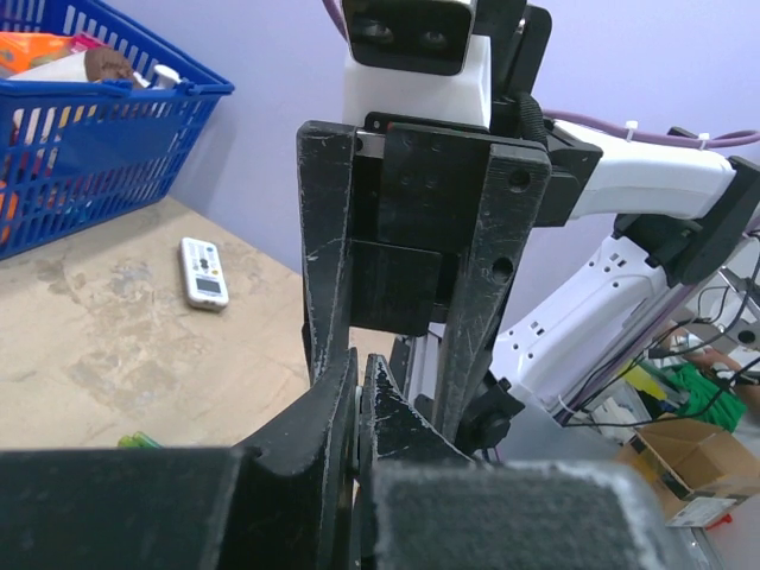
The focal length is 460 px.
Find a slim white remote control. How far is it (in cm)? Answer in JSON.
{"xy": [204, 284], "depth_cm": 57.8}
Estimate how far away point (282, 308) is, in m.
0.667
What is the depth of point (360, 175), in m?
0.185
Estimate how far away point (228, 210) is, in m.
0.796
